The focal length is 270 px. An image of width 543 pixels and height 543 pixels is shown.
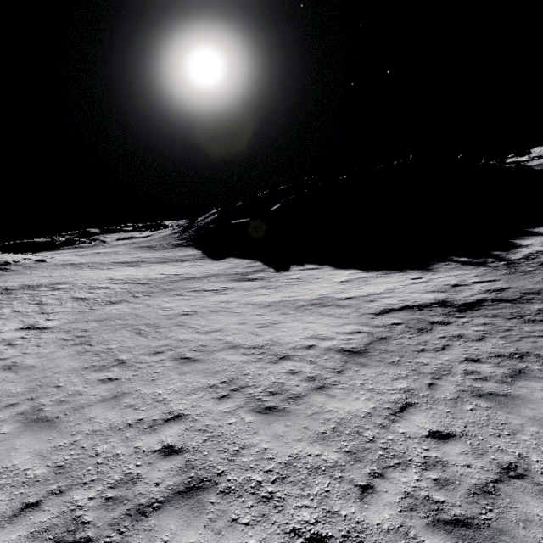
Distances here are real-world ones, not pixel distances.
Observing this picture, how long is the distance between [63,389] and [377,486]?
8885 mm

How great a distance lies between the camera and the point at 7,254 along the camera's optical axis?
1575 inches

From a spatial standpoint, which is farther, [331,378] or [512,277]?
[512,277]

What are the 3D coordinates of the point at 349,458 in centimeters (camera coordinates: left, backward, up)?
(-156, -546, -376)

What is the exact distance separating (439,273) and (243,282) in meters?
14.4

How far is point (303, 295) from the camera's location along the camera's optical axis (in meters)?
17.5

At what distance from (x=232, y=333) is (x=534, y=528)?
9979 millimetres

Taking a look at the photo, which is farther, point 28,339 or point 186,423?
point 28,339

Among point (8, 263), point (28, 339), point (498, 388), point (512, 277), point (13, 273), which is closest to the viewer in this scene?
point (498, 388)

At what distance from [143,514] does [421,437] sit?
18.3ft

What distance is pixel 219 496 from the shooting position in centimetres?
479

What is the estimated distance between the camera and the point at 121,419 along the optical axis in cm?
683

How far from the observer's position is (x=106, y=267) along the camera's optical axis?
34625mm

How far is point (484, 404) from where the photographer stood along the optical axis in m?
6.81

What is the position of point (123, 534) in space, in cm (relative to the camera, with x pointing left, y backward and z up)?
(231, -423, -411)

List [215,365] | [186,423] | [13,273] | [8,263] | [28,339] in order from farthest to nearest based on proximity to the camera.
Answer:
[8,263] → [13,273] → [28,339] → [215,365] → [186,423]

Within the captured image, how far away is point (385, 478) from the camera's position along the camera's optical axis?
500 centimetres

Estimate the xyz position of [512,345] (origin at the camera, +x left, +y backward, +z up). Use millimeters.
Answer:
(-8326, -9398, -2570)

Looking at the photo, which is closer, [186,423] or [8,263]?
[186,423]

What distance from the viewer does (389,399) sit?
724cm

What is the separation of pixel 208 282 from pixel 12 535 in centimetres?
1970

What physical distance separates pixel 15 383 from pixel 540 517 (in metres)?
13.0

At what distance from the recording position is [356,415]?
21.9 ft
